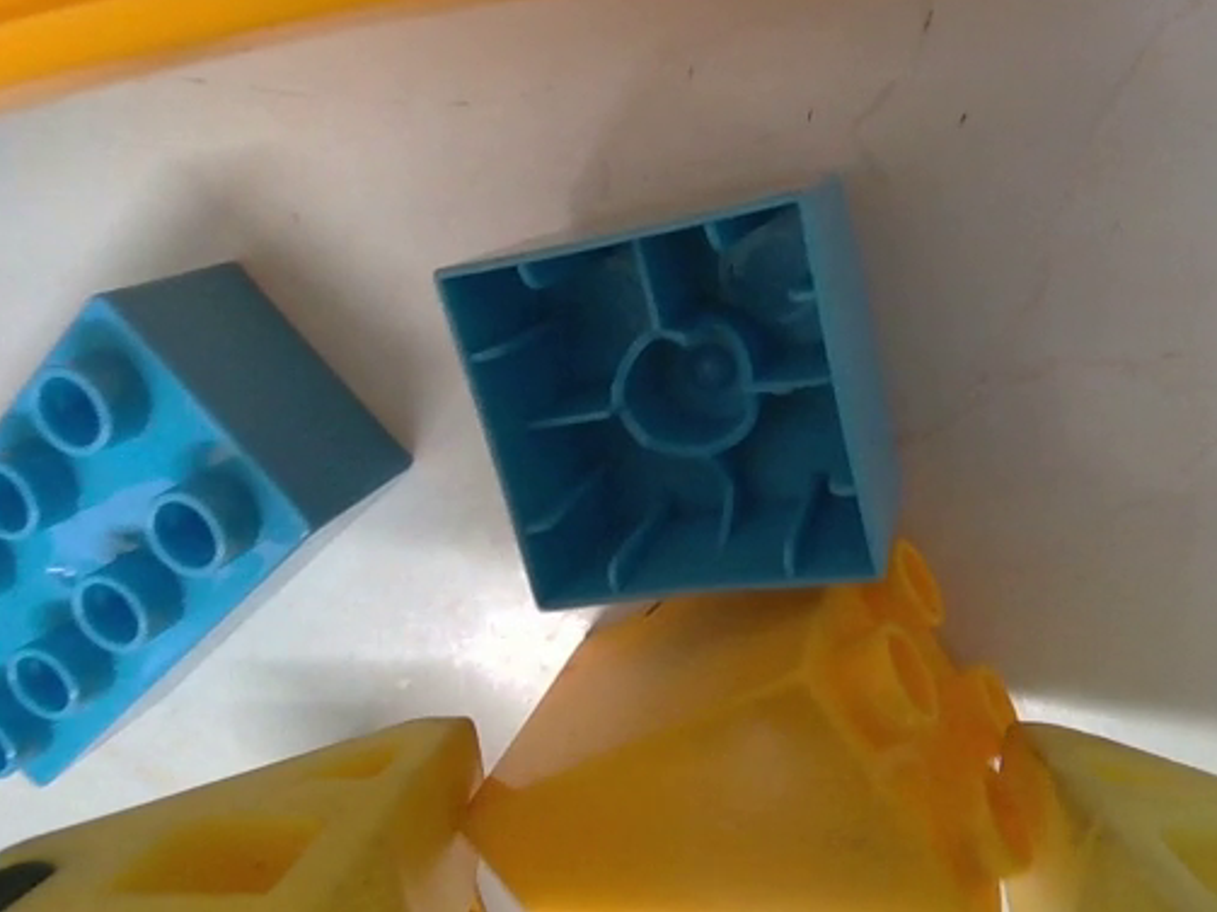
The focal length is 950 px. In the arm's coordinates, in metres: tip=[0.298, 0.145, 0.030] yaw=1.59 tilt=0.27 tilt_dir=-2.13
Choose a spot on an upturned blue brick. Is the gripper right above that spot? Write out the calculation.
Upturned blue brick: at (673, 400)
Where the gripper would land: (742, 768)
Gap right in the picture ~ -0.007 m
Gap up in the picture ~ 0.036 m
Picture right, in the arm's axes = (cos(yaw), sin(yaw)) = (cos(1.59), sin(1.59)) = (-0.019, 1.000)
Picture up, in the arm's axes = (-sin(yaw), cos(yaw)) = (-1.000, -0.019)
Move = gap right * picture right + gap up * picture up = -0.007 * (-0.019, 1.000) + 0.036 * (-1.000, -0.019) = (-0.036, -0.008) m
Goal = tip + move = (0.298, 0.145) + (-0.036, -0.008) = (0.262, 0.137) m
Distance to move = sqrt((-0.036)**2 + (-0.008)**2) = 0.037 m
Lined up (within 0.02 m)? 0.037 >= 0.02, so no
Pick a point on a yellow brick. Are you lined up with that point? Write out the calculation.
Yellow brick: at (734, 840)
Where the gripper would land: (742, 768)
Gap right in the picture ~ 0.002 m
Gap up in the picture ~ 0.003 m
Picture right, in the arm's axes = (cos(yaw), sin(yaw)) = (cos(1.59), sin(1.59)) = (-0.019, 1.000)
Picture up, in the arm's axes = (-sin(yaw), cos(yaw)) = (-1.000, -0.019)
Move = gap right * picture right + gap up * picture up = 0.002 * (-0.019, 1.000) + 0.003 * (-1.000, -0.019) = (-0.003, 0.002) m
Goal = tip + move = (0.298, 0.145) + (-0.003, 0.002) = (0.295, 0.147) m
Distance to move = sqrt((-0.003)**2 + 0.002**2) = 0.004 m
Lined up (within 0.02 m)? 0.004 < 0.02, so yes
